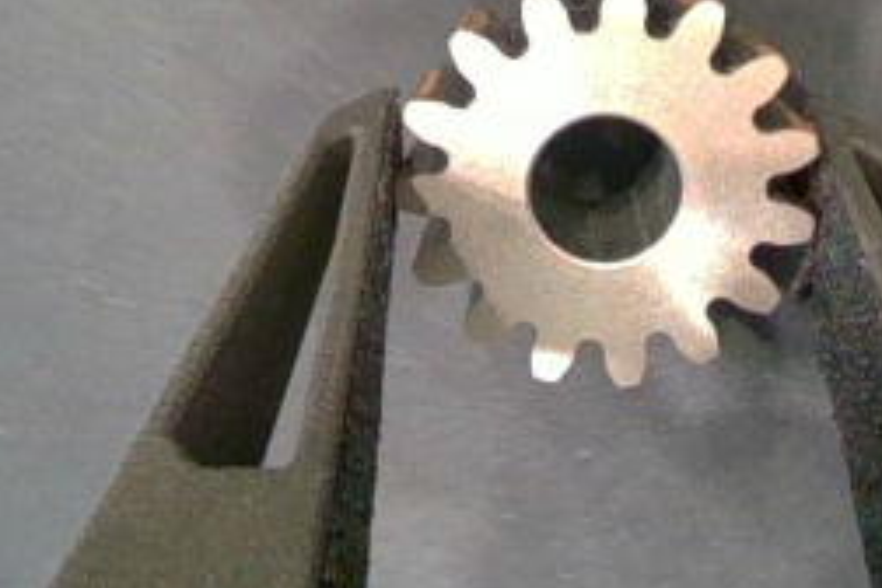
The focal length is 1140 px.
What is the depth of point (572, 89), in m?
0.12
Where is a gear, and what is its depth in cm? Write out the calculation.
Pixel: (652, 117)
Edges: (513, 322), (723, 8)
Size in pixels = sqrt((723 - 513)^2 + (322 - 8)^2) = 378 px
Physical size: about 4.0 cm
Distance from the camera = focal length * physical size / size in pixels = 1140 * 4.0 / 378 = 12.1 cm
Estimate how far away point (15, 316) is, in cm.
16.3
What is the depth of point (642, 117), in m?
0.12
